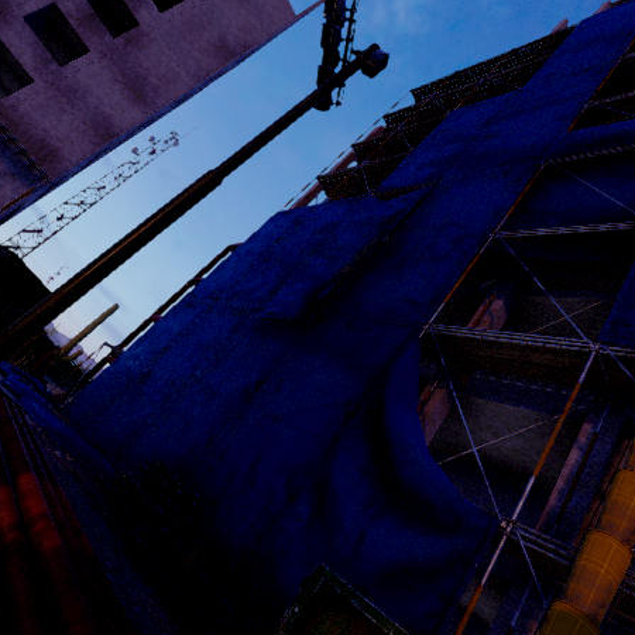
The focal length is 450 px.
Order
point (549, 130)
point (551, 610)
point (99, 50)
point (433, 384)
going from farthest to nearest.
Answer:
point (99, 50), point (549, 130), point (433, 384), point (551, 610)

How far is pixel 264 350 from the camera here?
50.0ft

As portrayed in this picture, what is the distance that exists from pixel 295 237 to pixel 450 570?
17.4 m

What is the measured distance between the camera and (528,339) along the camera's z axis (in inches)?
389

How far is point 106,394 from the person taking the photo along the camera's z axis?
19464 mm

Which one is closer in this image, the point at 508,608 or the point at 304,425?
the point at 508,608

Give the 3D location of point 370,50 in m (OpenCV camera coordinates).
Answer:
(1.26, -6.46, 10.89)

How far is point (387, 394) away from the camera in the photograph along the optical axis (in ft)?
32.8

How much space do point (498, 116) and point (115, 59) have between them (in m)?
23.6

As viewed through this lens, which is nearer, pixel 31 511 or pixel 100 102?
pixel 31 511

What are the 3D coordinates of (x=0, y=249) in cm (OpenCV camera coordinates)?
(-2445, -526, 3409)

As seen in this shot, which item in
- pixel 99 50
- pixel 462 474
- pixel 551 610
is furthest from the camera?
pixel 99 50

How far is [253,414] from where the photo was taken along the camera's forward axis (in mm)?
12793

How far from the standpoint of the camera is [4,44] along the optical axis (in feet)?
80.7

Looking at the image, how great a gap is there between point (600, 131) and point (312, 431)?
13.1 metres

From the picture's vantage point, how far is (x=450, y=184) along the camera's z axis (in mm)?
17707

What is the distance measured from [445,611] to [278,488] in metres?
4.46

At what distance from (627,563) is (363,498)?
4.33 m

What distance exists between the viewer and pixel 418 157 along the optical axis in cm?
2199

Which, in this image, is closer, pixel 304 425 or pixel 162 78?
pixel 304 425

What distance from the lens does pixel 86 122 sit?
27.5 m

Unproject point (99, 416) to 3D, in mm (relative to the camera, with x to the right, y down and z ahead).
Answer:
(-8833, 4023, 18042)

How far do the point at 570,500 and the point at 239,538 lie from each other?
663 cm
